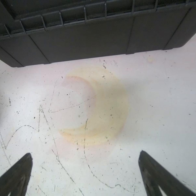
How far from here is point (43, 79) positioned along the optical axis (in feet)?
0.77

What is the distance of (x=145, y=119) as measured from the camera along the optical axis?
0.20 metres

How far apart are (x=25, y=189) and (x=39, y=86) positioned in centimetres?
19.2

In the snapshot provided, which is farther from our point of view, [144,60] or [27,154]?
[144,60]

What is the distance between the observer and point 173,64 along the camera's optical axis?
227 mm

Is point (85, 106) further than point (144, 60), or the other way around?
point (144, 60)

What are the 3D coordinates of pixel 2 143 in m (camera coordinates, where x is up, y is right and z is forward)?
(-0.085, -0.190, 0.196)

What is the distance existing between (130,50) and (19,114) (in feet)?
0.85

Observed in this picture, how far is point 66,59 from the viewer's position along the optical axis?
240 mm

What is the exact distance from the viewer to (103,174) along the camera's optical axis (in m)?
0.17

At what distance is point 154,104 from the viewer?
206 millimetres

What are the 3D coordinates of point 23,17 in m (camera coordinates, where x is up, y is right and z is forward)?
(0.103, -0.102, 0.136)

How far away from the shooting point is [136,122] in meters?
0.20

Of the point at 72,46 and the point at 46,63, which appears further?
the point at 46,63

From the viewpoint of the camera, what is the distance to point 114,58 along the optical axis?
0.24 m

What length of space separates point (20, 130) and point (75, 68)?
16.4 centimetres

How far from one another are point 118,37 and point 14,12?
0.514 ft

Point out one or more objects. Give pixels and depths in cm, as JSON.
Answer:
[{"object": "black toolbox", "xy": [81, 34], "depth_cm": 17.3}]
